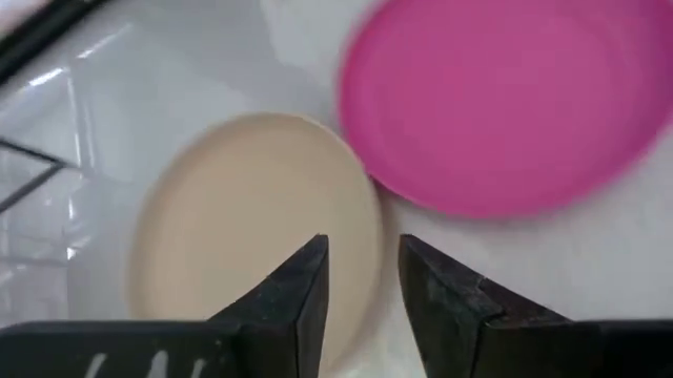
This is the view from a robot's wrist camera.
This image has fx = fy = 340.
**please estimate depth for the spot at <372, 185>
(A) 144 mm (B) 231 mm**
B

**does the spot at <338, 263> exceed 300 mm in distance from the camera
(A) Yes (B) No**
B

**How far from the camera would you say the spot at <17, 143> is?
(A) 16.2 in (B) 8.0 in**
A

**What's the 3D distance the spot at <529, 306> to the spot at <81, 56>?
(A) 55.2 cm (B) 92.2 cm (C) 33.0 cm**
A

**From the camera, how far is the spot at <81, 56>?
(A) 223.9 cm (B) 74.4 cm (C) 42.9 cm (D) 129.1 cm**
C

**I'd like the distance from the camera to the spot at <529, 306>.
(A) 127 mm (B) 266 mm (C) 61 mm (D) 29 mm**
C

